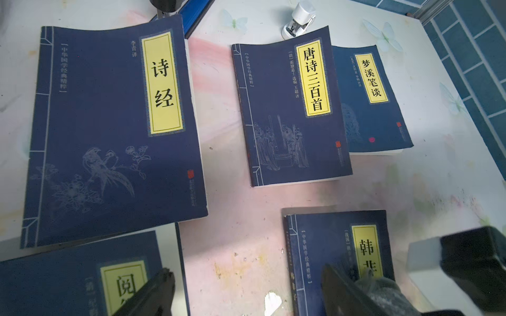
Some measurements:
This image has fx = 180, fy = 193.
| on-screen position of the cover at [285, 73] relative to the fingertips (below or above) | above |
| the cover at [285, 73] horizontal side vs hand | right |
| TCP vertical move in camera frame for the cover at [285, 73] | up |
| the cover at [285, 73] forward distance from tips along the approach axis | 0.196 metres |
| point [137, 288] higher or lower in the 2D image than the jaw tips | lower |
